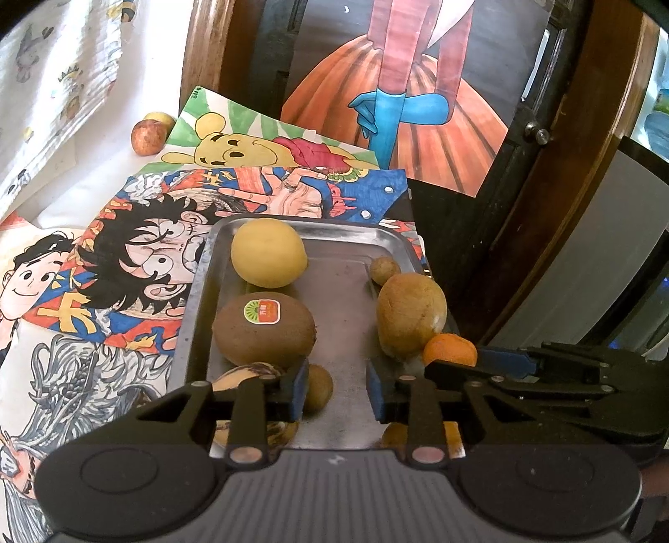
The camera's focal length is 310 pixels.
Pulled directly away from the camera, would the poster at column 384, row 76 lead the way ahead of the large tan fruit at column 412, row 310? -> yes
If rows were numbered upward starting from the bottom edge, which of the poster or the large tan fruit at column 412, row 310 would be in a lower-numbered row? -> the large tan fruit
